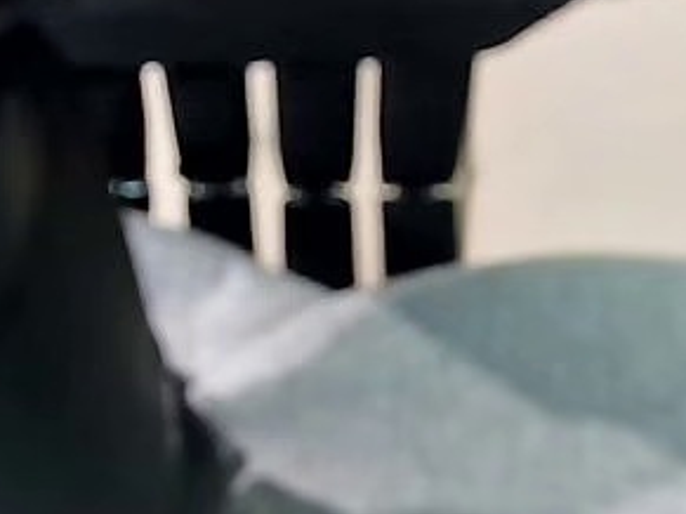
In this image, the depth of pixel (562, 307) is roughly 10.7 cm.
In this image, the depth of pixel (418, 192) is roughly 12.8 cm.
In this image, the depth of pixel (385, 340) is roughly 10.5 cm.
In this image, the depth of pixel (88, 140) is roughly 7.3 cm.
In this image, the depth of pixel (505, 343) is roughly 10.5 cm.
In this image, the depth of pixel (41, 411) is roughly 7.2 cm.
